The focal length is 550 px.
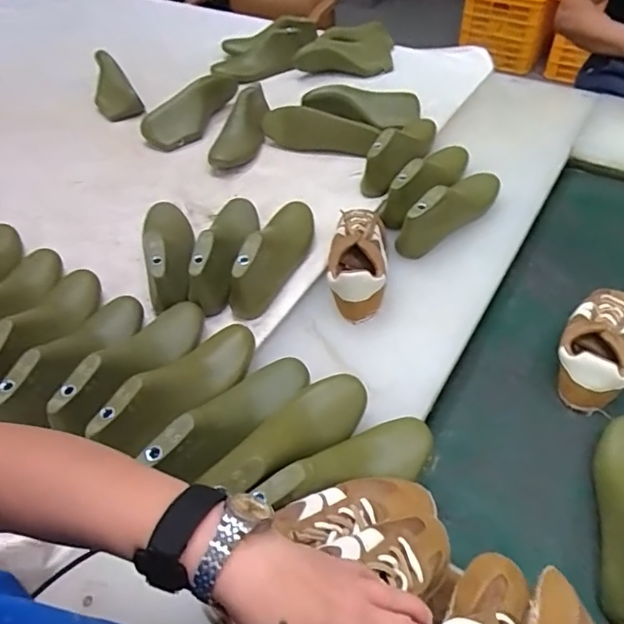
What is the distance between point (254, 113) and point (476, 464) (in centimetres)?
77.7

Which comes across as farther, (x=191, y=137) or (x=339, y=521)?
(x=191, y=137)

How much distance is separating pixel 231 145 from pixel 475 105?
0.533m

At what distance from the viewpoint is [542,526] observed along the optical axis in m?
0.612

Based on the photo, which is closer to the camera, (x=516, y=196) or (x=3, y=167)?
(x=516, y=196)

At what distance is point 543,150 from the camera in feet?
3.574

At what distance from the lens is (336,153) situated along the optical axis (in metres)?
1.048

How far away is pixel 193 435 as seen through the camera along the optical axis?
57.6 cm

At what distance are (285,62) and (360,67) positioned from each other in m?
0.171

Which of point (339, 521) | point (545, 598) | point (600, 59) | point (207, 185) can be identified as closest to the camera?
point (545, 598)

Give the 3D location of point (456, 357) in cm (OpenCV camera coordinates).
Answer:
(20.0, 6.3, 76.1)

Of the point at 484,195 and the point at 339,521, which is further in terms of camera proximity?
the point at 484,195

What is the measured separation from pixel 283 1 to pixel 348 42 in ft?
3.241

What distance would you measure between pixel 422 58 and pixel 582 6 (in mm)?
429

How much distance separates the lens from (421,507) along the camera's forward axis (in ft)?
1.740

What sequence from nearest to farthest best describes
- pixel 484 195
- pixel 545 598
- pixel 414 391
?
pixel 545 598, pixel 414 391, pixel 484 195

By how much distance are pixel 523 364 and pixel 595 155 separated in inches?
22.47

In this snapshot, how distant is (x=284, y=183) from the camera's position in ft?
3.357

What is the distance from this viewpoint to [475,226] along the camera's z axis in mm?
890

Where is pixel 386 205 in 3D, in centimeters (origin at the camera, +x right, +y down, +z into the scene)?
(12.3, -17.7, 91.6)

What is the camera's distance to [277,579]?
0.314 metres

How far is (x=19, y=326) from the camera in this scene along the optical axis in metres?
0.688

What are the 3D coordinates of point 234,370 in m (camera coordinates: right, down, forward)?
(-0.101, 0.077, 0.718)
